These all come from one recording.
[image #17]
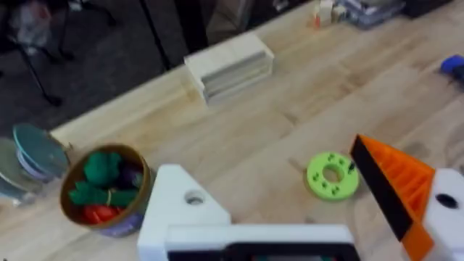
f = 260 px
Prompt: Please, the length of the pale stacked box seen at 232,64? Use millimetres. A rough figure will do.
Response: Approx. 188 mm

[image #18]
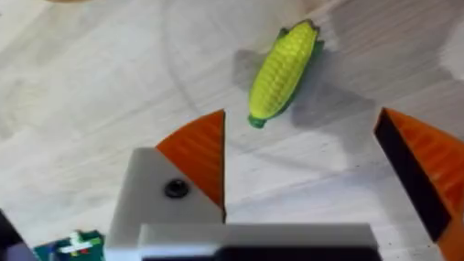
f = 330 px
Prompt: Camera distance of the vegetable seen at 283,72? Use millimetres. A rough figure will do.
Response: Approx. 251 mm

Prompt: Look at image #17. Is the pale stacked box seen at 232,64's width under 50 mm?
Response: Nope

